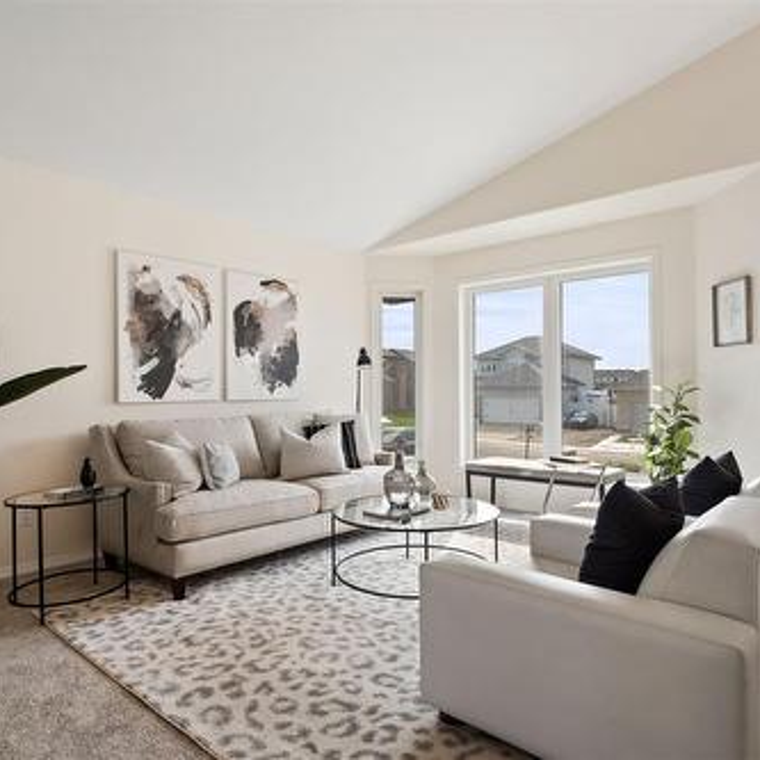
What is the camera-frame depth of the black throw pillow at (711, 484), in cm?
260.0
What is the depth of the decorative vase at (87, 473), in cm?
328.7
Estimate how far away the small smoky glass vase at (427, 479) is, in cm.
355.1
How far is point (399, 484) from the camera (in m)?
3.482
